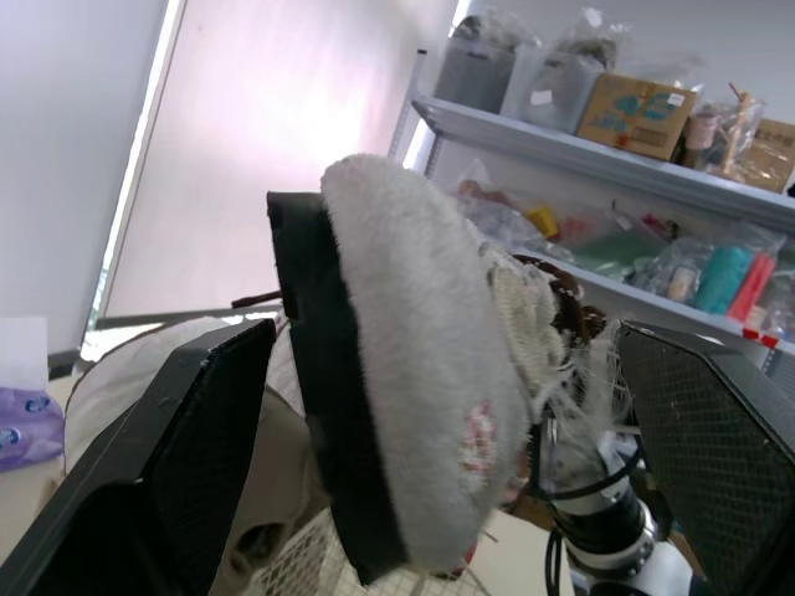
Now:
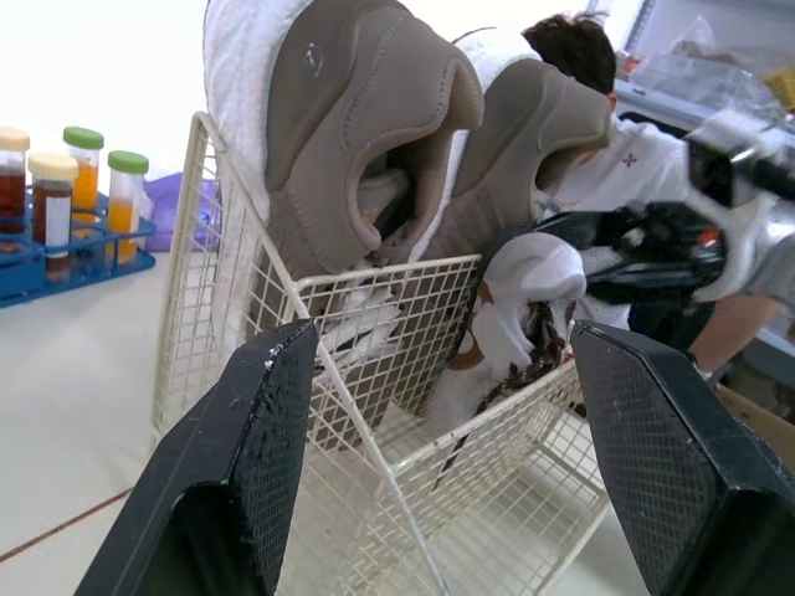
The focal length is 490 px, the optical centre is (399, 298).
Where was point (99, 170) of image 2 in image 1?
out of view
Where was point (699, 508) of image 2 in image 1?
on the gripper
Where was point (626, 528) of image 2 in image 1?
on the gripper
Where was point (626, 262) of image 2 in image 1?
hidden
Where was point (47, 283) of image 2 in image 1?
out of view
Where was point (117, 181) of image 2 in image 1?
out of view
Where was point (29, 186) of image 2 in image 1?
out of view
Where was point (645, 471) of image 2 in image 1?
on the gripper
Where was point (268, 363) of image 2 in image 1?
on the gripper
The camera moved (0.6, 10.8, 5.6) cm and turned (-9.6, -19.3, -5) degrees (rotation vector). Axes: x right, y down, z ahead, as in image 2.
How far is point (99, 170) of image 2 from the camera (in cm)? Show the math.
Match in image 1: out of view, so can't triangulate
Depth ≈ 49.1 cm
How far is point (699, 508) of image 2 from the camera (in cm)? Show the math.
Match in image 1: it moves with the camera, so can't triangulate
Depth ≈ 6.1 cm
